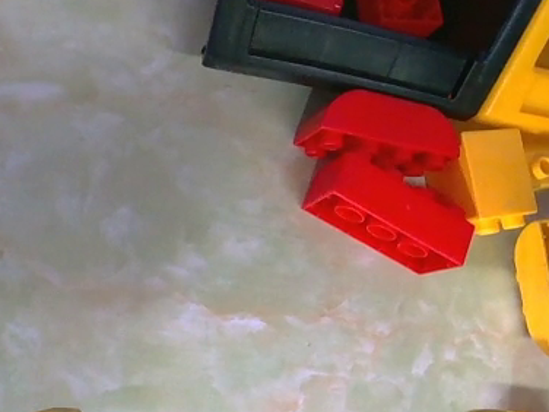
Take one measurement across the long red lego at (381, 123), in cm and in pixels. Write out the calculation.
Real size ≈ 2.8 cm
Endpoints: (373, 164), (387, 96)
Apparent size = √((387 − 373)² + (164 − 96)²) = 69 px
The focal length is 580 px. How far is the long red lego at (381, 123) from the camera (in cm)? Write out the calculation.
Depth = focal length × real size / apparent size = 580 × 2.8 / 69 = 23.5 cm
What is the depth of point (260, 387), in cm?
22.7
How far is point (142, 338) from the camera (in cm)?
21.6
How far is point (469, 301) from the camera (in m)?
0.266
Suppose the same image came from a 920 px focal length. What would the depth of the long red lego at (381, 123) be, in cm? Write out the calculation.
Depth = focal length × real size / apparent size = 920 × 2.8 / 69 = 37.3 cm
